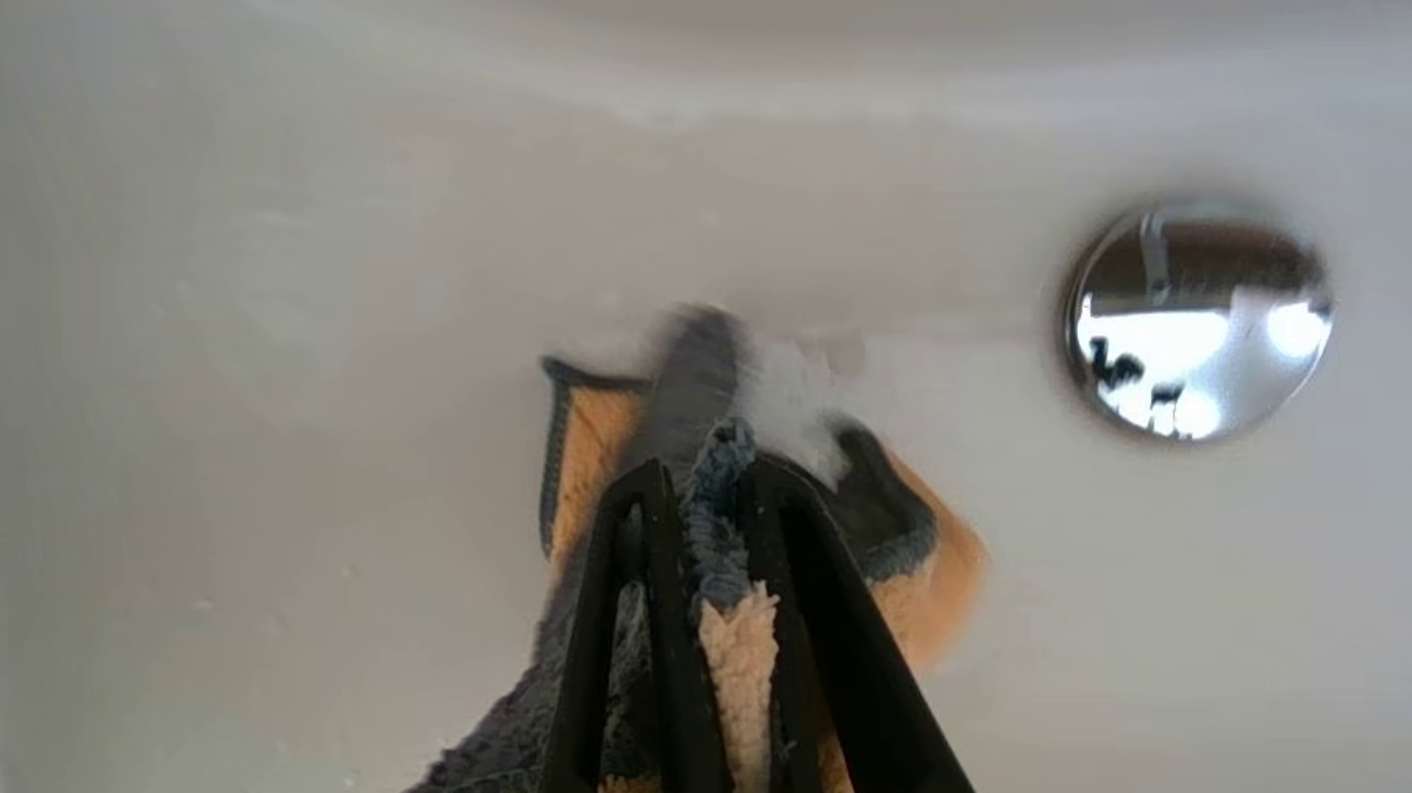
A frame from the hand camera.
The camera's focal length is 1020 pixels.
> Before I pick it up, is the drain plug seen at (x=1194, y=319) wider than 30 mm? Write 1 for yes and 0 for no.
1
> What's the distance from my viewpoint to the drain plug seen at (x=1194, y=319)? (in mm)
285 mm
